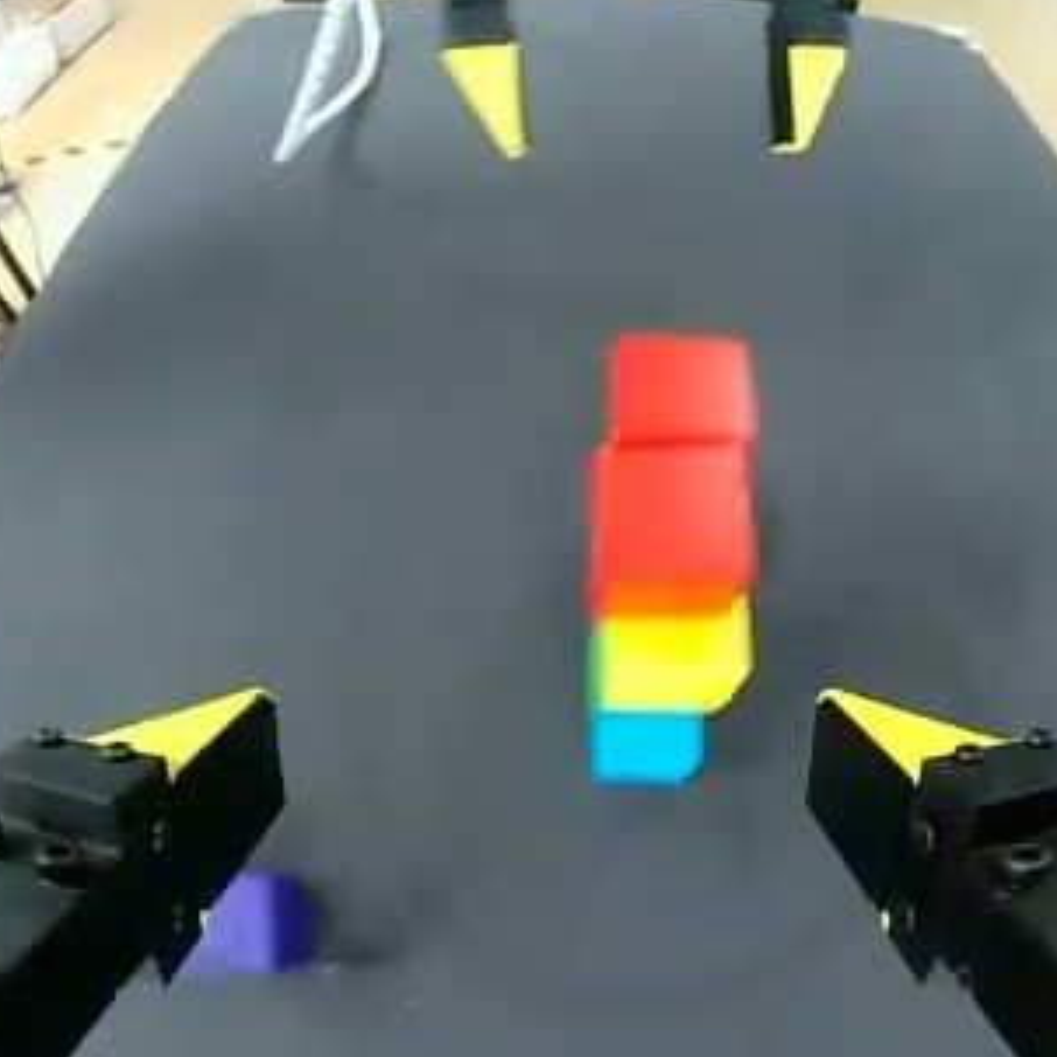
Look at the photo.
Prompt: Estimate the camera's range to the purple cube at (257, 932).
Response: 16 centimetres

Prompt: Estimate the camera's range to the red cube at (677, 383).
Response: 16 centimetres

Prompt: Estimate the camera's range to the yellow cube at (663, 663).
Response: 16 centimetres

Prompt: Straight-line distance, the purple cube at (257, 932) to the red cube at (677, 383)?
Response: 19 centimetres

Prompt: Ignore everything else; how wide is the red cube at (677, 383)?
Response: 3 centimetres

